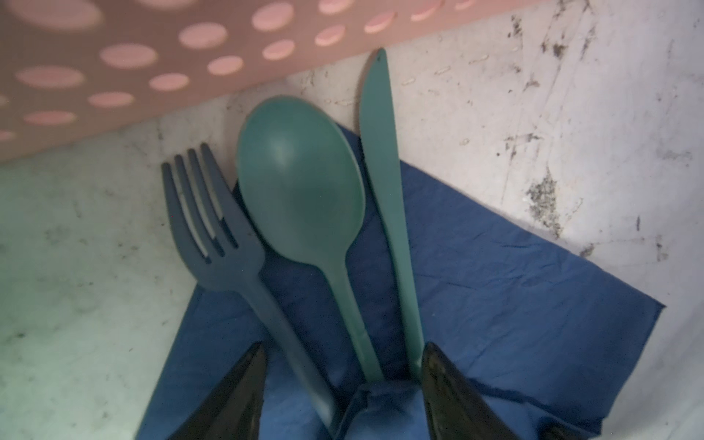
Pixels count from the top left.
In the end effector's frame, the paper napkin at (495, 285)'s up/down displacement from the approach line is 1.3 cm up.
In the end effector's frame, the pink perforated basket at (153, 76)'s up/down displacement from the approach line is 8.9 cm up.
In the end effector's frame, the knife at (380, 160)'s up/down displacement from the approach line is 6.3 cm up.
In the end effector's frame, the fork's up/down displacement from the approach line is 5.0 cm up.
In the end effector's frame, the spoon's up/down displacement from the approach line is 6.0 cm up.
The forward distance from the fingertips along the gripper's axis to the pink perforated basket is 0.5 cm.
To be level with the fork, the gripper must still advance 0.9 cm.
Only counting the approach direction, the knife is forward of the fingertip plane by 3.2 cm.
